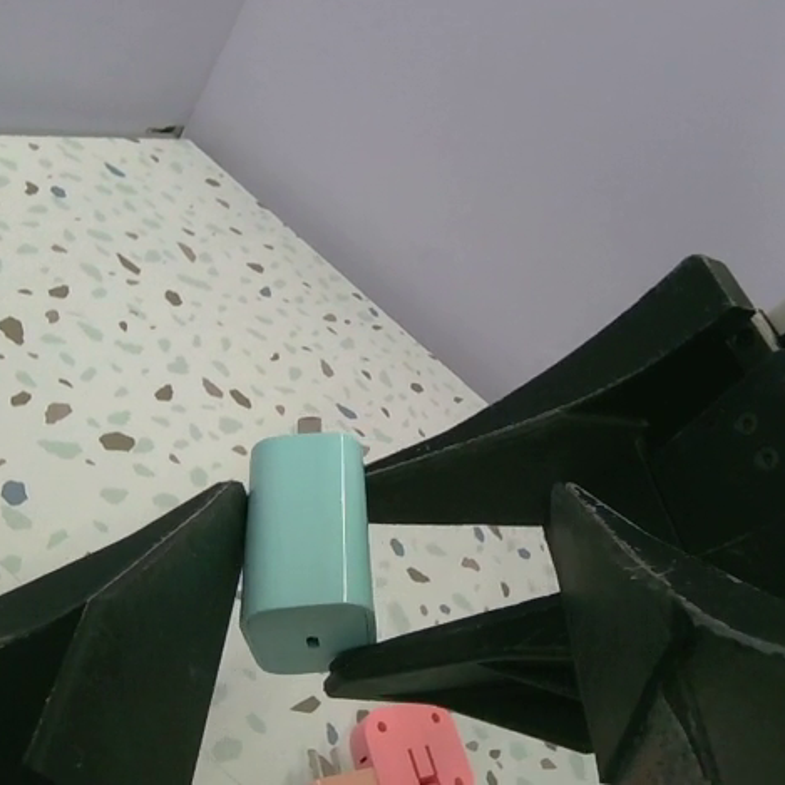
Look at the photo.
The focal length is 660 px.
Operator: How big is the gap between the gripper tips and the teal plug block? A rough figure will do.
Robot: 0.03 metres
